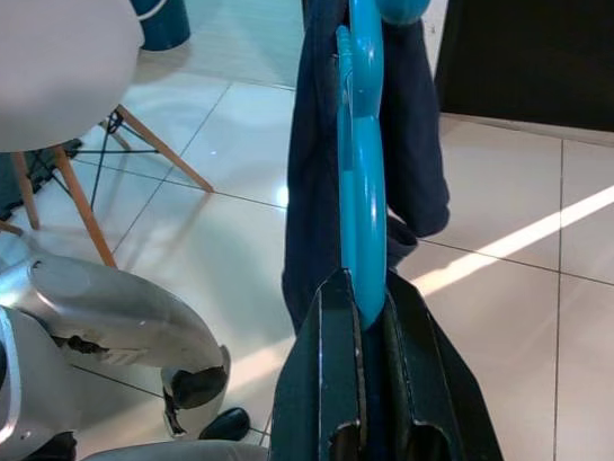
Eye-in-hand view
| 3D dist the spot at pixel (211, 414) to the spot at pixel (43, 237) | 33 inches |
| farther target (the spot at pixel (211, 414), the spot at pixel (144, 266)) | the spot at pixel (144, 266) |
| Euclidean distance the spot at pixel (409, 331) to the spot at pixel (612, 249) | 47 inches |
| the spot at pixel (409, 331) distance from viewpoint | 3 inches |
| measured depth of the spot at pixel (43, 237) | 49 inches |
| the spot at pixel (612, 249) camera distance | 41 inches |
